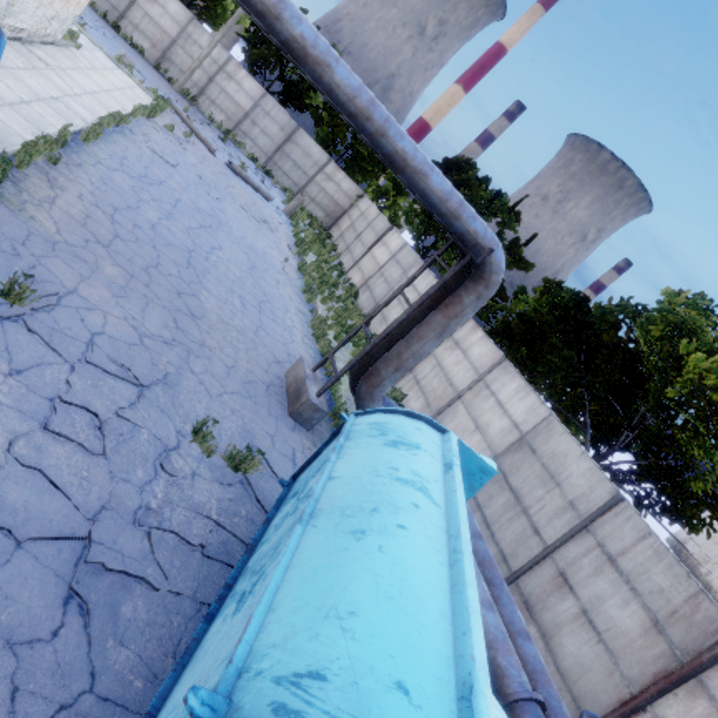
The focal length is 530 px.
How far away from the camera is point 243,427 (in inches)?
351

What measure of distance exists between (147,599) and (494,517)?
957cm

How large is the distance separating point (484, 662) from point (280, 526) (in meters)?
2.79

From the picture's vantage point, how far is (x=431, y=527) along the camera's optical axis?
4921 mm

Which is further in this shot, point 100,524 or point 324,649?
point 100,524

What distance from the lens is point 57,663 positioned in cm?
430

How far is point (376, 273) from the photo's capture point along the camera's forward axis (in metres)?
26.6

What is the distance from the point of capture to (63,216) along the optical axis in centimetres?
917

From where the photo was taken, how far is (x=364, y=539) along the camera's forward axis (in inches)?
171

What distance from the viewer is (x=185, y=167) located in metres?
18.7

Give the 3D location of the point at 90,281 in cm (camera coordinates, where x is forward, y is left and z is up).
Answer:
(842, 446, 130)

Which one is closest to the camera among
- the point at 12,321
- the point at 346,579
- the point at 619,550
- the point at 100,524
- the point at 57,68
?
the point at 346,579

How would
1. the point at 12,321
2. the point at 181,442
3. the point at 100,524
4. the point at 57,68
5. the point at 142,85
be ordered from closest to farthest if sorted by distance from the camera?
the point at 100,524 → the point at 12,321 → the point at 181,442 → the point at 57,68 → the point at 142,85

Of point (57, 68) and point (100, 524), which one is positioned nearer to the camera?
point (100, 524)

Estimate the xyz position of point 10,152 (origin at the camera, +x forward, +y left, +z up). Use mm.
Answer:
(8993, 6377, 3791)

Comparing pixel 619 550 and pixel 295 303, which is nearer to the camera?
pixel 619 550

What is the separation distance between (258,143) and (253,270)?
68.0 ft

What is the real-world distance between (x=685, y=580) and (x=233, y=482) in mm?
7751

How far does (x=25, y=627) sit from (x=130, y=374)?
154 inches

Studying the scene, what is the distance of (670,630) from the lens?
9470 mm

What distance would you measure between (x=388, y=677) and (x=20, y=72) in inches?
616

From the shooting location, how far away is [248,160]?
3173 cm

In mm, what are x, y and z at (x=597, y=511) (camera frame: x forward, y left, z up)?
(11418, -4752, -3002)
